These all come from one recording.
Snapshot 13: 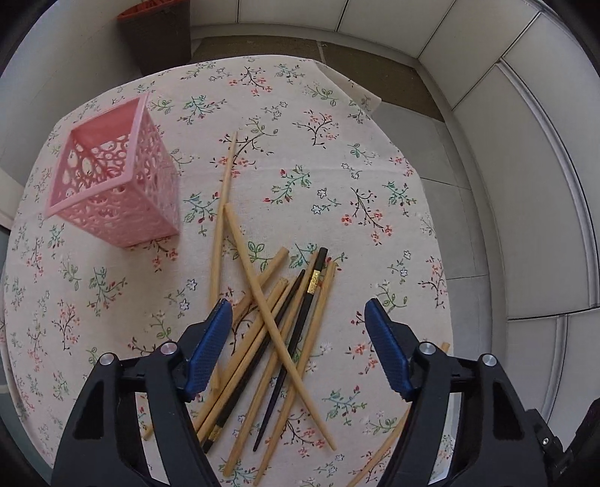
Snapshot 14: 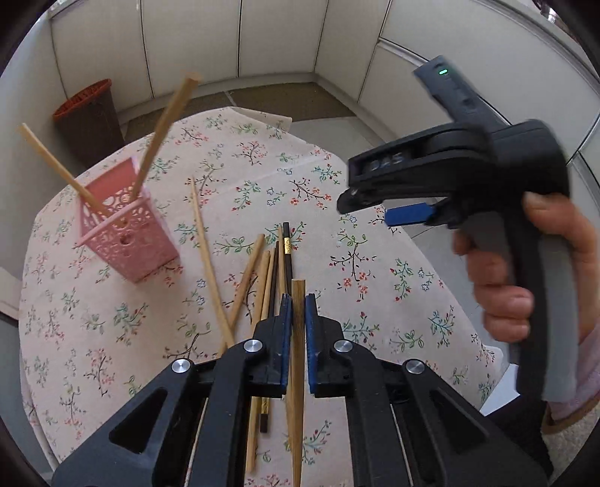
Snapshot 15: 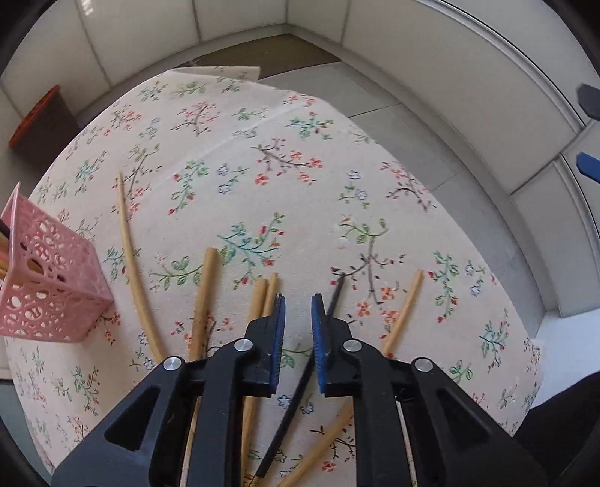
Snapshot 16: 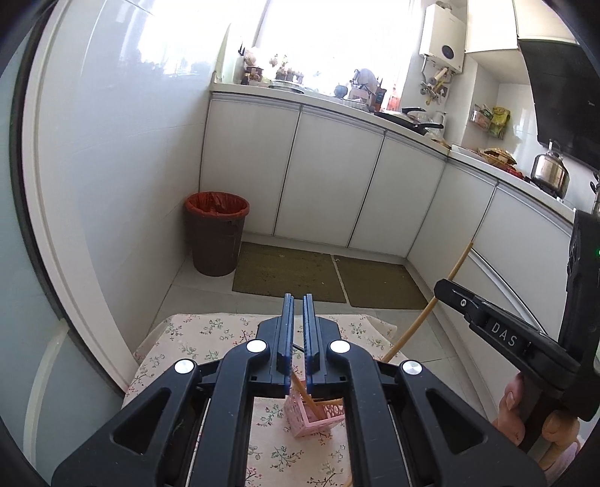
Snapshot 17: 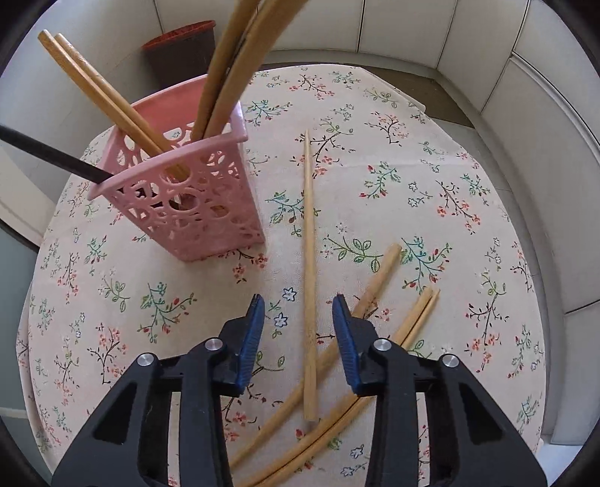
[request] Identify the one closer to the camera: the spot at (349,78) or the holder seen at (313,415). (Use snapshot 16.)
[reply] the holder seen at (313,415)
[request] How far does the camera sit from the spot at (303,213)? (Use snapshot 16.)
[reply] 1118 mm
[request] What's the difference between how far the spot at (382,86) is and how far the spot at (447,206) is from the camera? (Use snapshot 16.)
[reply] 309 mm
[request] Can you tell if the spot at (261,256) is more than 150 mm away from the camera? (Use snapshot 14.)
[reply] yes
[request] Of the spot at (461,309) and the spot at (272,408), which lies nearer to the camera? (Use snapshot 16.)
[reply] the spot at (461,309)
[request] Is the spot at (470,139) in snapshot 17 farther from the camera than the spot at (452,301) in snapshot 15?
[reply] yes
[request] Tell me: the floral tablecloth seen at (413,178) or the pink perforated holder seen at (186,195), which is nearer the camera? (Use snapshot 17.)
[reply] the pink perforated holder
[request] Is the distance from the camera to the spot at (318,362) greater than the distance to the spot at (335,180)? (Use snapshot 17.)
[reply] no
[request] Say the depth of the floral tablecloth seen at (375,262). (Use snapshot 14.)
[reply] 259 mm
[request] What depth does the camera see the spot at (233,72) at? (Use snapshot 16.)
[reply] 914 mm
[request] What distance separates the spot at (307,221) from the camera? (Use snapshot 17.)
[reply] 167 mm
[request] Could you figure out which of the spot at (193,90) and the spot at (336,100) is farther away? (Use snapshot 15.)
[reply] the spot at (336,100)
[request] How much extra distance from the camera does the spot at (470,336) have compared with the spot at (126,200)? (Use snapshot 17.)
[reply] 48 mm
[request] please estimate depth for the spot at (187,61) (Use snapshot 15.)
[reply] 665 mm
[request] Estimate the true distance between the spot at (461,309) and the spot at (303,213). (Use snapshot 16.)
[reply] 1005 mm
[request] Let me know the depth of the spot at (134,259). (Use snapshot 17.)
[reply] 160 mm
